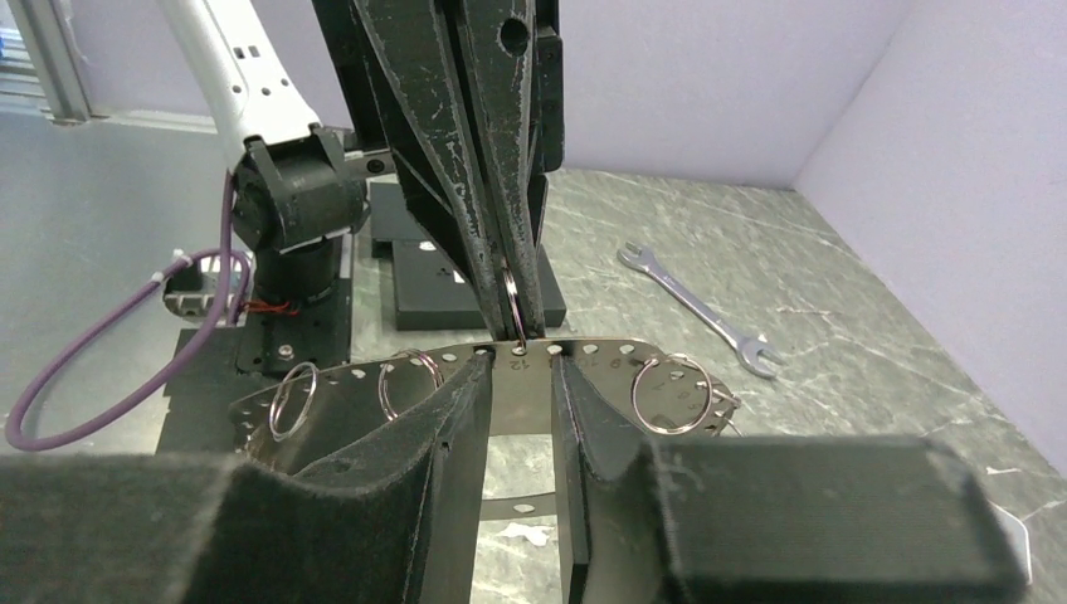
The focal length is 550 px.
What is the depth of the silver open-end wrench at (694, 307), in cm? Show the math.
True size ≈ 20.2 cm
Edge pixels: (621, 248), (761, 360)
Size in pixels = √((761 - 621)² + (360 - 248)²) = 179 px
Depth = focal length × true size / size in pixels = 550 × 20.2 / 179 = 62.1 cm
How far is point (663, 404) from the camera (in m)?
0.154
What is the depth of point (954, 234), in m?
0.679
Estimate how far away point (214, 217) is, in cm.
53.2
